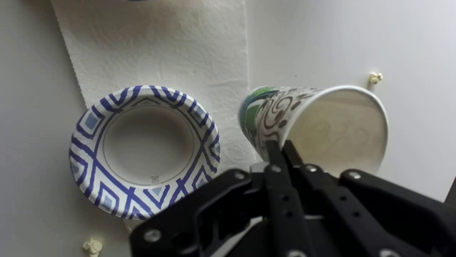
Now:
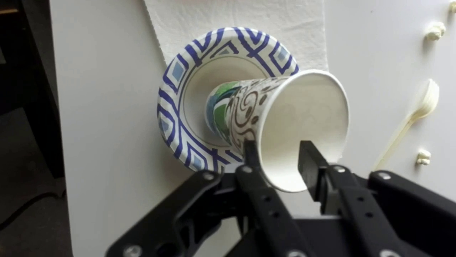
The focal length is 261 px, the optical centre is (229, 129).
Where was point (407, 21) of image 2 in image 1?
[329, 86]
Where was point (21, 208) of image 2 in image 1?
out of view
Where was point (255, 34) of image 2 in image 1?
[172, 94]
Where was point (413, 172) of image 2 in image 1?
hidden
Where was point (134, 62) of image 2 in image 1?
[54, 103]
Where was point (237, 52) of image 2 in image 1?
[159, 103]
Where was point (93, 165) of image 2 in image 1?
[3, 195]
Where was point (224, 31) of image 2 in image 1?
[141, 89]
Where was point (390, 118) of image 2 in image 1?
hidden
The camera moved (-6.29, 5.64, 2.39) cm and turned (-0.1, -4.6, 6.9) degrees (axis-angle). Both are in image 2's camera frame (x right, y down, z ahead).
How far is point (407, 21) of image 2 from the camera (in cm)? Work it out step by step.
Match in image 1: (329, 86)
Lens distortion: small
With the camera's turn undone = (329, 86) rotated by (0.1, 4.6, -6.9) degrees = (348, 71)
Shift in x = 348 - 407 = -59 px
Pixels from centre = 348 - 229 = 119 px
Depth = (focal length * move right - pixels from centre * move ahead) / shift = (261 * (-6.29) - 119 * 2.39) / (-59) = (-1641.69 - 284.41) / (-59) = -1926.1 / (-59) = 32.6 cm
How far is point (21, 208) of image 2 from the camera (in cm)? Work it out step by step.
Match in image 1: out of view, so can't triangulate
Depth ~ 102.9 cm
